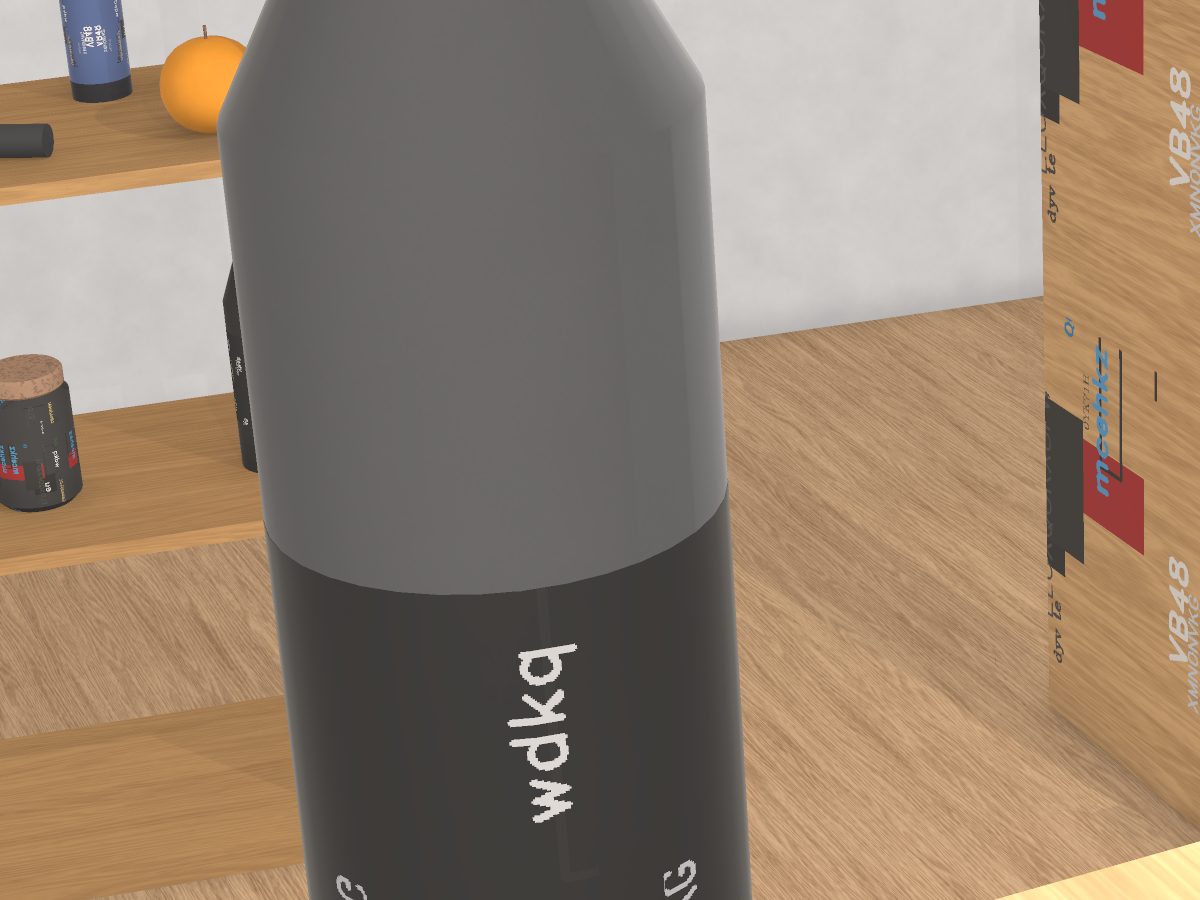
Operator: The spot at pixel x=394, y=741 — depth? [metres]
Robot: The camera is 0.58 meters from the spot at pixel x=394, y=741.
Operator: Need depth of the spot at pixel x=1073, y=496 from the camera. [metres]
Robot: The spot at pixel x=1073, y=496 sits about 2.59 meters away.
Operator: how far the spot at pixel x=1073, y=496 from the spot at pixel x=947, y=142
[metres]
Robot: It comes to 1.00 meters.
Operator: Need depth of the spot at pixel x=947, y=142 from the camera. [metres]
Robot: The spot at pixel x=947, y=142 sits about 3.51 meters away.
